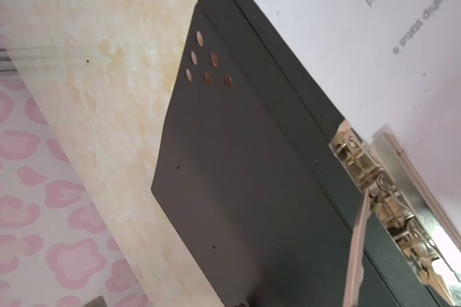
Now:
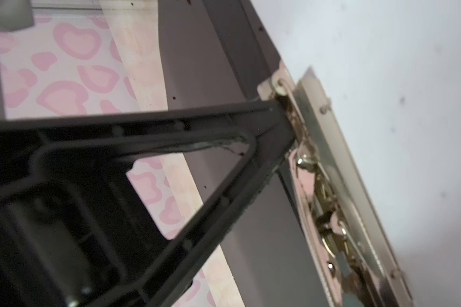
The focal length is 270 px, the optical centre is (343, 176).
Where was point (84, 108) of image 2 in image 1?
out of view
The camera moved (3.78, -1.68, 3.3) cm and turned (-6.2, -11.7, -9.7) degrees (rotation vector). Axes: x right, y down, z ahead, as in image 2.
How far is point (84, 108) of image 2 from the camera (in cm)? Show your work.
In image 1: out of view, so can't triangulate
Depth ≈ 55.7 cm
